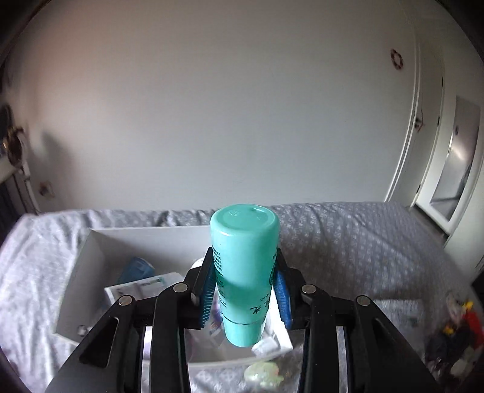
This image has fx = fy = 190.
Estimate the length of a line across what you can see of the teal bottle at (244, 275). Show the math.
Actual span ~ 3.1 cm
Edge pixels: (216, 275), (273, 275)
Span in the image = 273 - 216 = 57 px
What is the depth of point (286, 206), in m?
0.499
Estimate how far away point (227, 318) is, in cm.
10.9
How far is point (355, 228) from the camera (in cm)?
43.1
